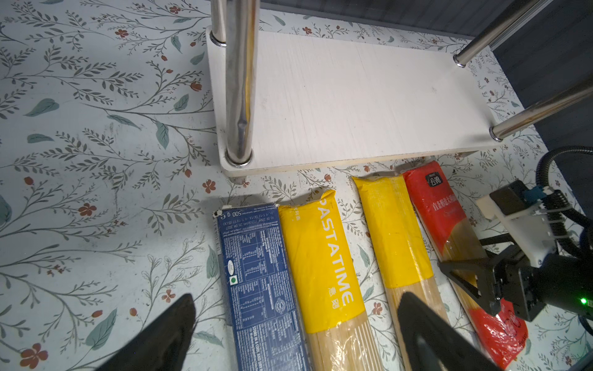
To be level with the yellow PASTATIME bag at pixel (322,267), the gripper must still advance 13 cm.
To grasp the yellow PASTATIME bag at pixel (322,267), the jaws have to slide right.
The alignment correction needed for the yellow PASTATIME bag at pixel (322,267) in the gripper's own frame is 3 cm to the right and 11 cm down.
